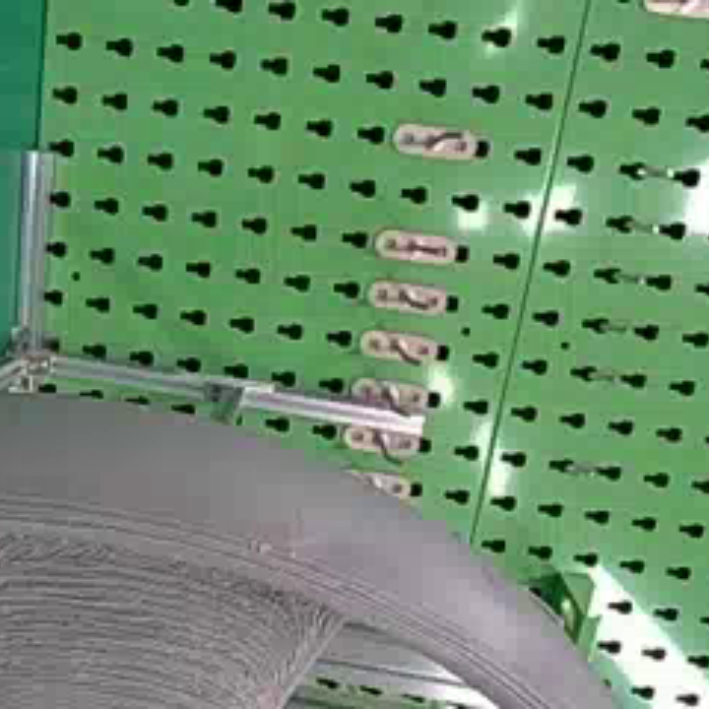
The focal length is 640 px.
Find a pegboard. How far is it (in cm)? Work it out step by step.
Location: (228, 104)
Opposite edges: (59, 174), (527, 273)
Size in pixels = sqrt((527 - 59)^2 + (273 - 174)^2) = 478 px
Actual size ≈ 47.1 cm
Depth = focal length * actual size / size in pixels = 640 * 47.1 / 478 = 63.1 cm
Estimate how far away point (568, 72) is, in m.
0.583
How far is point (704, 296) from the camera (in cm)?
61.5
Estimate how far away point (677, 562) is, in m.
0.672
